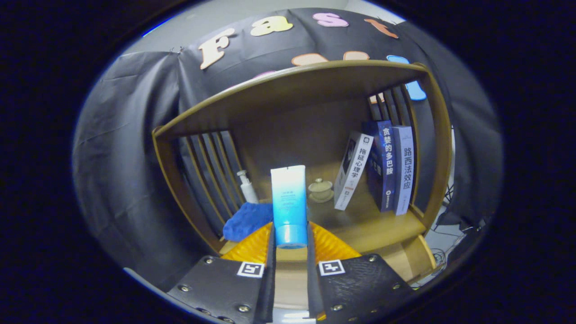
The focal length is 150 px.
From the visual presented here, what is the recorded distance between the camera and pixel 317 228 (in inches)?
4.98

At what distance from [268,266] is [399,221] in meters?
0.36

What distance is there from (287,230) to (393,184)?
0.30 meters

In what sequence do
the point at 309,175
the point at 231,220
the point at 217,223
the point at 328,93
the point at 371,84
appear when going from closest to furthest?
the point at 371,84
the point at 328,93
the point at 231,220
the point at 309,175
the point at 217,223

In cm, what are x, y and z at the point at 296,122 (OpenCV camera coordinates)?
(1.9, -18.8, 50.3)

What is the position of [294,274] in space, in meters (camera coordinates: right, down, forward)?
(0.008, 0.267, 0.241)

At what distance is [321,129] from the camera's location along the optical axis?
1.637 ft

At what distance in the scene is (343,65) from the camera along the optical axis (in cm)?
14.8

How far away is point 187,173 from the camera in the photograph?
0.62m

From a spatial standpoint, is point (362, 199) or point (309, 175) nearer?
point (362, 199)

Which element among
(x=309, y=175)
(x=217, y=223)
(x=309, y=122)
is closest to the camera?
(x=309, y=122)

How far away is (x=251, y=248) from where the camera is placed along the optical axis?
91 millimetres

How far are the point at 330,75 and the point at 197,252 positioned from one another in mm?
885

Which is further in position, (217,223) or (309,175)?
(217,223)

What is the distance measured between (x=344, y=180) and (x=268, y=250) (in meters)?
0.36

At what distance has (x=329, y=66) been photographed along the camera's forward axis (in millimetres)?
151

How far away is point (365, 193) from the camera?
45.4 cm

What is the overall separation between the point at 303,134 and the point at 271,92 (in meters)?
0.30

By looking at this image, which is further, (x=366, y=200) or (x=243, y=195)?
(x=243, y=195)

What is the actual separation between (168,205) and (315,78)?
0.72 metres

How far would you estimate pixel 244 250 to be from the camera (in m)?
0.09

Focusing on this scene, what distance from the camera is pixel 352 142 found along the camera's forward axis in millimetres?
420

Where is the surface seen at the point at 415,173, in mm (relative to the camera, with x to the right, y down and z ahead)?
(284, 14, 248)
